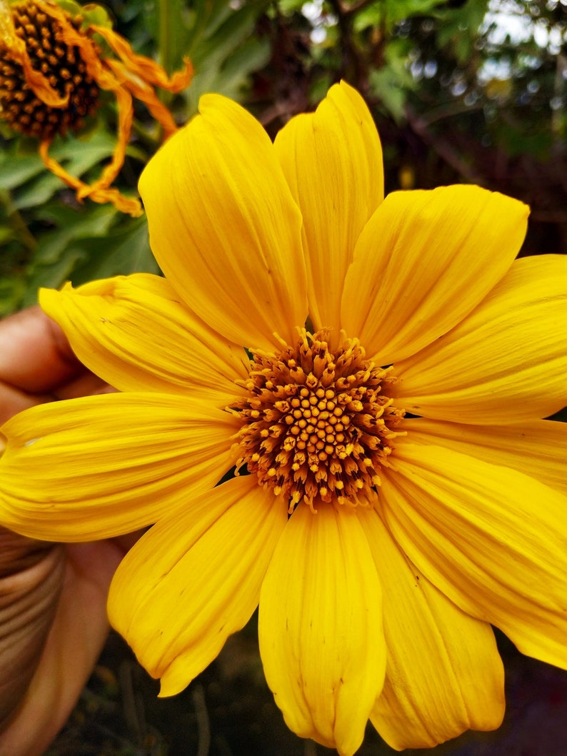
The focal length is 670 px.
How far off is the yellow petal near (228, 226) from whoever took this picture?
0.112 m

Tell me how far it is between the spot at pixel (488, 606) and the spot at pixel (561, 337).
0.047 m

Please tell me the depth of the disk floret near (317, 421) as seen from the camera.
0.124 m

